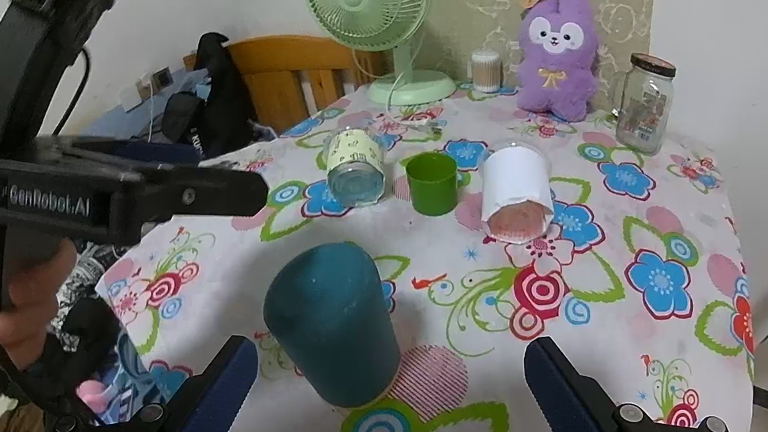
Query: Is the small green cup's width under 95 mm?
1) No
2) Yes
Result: 2) Yes
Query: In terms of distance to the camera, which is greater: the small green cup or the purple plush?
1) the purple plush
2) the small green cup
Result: 1) the purple plush
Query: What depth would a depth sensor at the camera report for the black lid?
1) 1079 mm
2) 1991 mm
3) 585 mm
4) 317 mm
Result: 4) 317 mm
